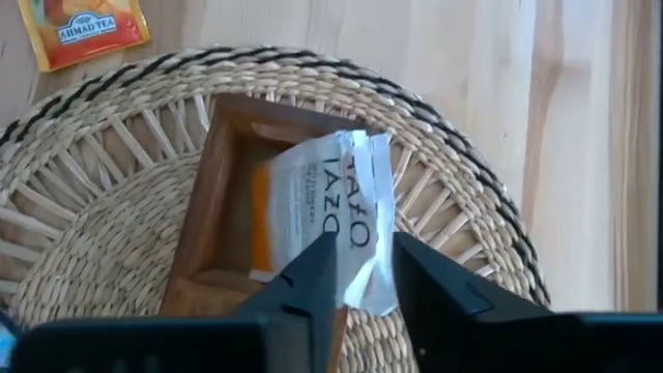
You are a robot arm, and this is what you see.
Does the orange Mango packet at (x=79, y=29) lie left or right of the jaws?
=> Left
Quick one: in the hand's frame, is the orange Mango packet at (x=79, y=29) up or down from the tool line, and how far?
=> Up by 7.5 cm
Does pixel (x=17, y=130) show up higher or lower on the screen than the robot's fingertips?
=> Higher
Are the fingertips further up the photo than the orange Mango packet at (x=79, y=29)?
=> No
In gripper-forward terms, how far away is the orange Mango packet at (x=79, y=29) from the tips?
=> Approximately 12.9 cm
